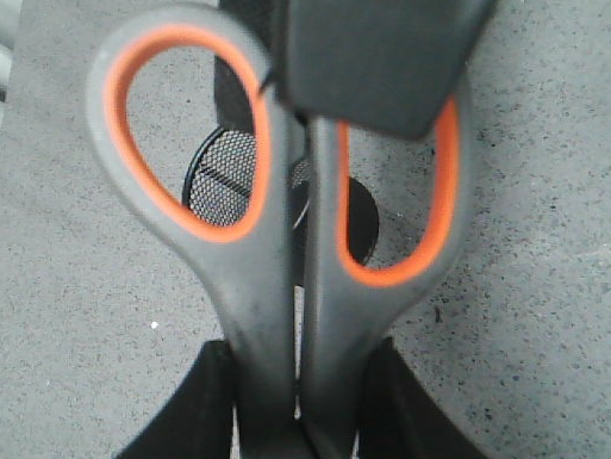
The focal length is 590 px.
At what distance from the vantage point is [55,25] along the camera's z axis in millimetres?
617

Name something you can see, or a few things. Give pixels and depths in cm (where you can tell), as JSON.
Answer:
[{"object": "black mesh bucket", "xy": [225, 173]}, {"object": "scissors", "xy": [278, 305], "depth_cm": 10.9}]

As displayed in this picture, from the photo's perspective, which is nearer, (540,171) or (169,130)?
(540,171)

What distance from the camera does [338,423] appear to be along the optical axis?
11.1cm

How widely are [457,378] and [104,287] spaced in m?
0.291

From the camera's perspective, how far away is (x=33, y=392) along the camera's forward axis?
48.0cm

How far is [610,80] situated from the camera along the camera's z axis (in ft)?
1.099

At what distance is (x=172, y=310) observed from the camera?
439 millimetres

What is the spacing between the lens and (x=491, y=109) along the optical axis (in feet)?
1.198

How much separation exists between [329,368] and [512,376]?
24.0 centimetres

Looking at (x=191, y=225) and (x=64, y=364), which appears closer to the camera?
(x=191, y=225)

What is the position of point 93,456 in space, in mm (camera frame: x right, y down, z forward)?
(-155, 165, 434)

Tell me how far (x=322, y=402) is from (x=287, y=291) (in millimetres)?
21

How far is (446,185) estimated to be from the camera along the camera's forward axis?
113 millimetres

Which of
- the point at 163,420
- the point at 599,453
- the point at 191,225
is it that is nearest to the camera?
the point at 163,420

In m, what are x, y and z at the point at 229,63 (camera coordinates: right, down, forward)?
(-0.014, -0.030, 0.106)

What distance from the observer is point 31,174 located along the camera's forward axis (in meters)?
0.564

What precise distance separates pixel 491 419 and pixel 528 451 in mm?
23
